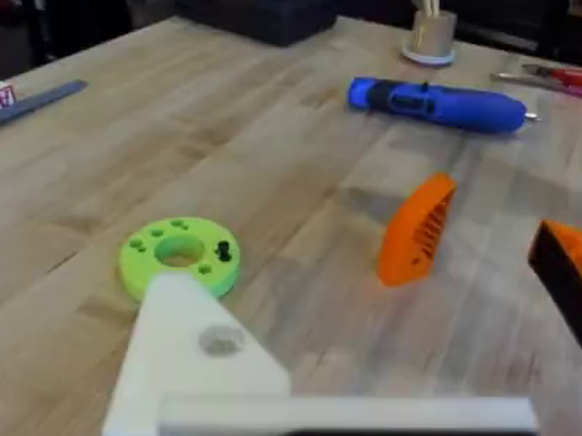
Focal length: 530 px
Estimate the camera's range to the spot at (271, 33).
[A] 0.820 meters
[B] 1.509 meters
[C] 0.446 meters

A

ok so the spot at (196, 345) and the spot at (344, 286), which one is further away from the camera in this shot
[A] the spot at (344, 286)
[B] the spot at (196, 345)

A

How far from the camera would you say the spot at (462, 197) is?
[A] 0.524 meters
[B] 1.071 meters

A

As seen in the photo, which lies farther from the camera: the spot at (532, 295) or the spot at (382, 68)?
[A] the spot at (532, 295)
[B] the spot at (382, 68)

B

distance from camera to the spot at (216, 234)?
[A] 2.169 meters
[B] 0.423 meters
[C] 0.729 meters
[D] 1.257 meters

B

